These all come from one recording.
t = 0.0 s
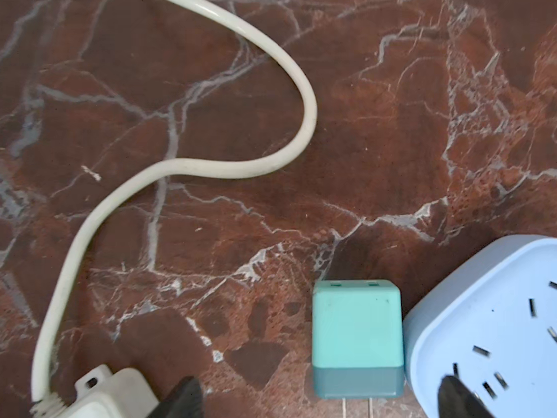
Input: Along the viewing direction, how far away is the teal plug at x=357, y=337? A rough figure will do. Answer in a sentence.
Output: In camera coordinates, the teal plug at x=357, y=337 has a depth of 0.15 meters.
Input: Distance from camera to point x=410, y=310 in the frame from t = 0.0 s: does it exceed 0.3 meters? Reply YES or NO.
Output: NO
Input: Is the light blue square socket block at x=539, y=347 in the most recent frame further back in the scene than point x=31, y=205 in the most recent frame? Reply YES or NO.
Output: NO
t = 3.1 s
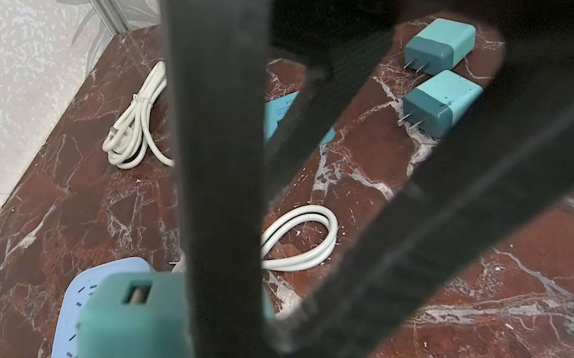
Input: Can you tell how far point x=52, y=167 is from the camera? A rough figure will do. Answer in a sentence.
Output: Measured from the camera, point x=52, y=167 is 0.50 meters away.
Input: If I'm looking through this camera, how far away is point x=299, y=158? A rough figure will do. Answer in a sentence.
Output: Point x=299, y=158 appears at a camera distance of 0.11 meters.
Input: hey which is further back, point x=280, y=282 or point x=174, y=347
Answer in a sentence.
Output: As for point x=280, y=282 and point x=174, y=347, the farther away is point x=280, y=282.
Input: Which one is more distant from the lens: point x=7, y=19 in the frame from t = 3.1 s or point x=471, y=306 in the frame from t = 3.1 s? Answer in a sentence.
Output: Checking point x=7, y=19 in the frame from t = 3.1 s against point x=471, y=306 in the frame from t = 3.1 s, the farther from the camera turns out to be point x=7, y=19 in the frame from t = 3.1 s.
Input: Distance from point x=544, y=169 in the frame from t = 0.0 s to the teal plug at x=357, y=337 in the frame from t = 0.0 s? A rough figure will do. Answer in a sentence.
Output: The teal plug at x=357, y=337 in the frame from t = 0.0 s and point x=544, y=169 in the frame from t = 0.0 s are 0.13 meters apart.
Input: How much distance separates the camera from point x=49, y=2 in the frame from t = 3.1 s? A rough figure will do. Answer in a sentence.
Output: The distance from the camera to point x=49, y=2 in the frame from t = 3.1 s is 0.59 meters.
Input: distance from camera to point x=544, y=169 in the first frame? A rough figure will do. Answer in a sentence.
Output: The depth of point x=544, y=169 in the first frame is 0.16 meters.
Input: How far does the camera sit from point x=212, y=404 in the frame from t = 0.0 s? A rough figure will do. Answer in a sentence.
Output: Looking through the camera, point x=212, y=404 in the frame from t = 0.0 s is about 0.18 meters away.
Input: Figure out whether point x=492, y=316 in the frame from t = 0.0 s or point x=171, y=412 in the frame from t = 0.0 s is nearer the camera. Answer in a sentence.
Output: Of point x=171, y=412 in the frame from t = 0.0 s and point x=492, y=316 in the frame from t = 0.0 s, the camera is closer to point x=171, y=412 in the frame from t = 0.0 s.
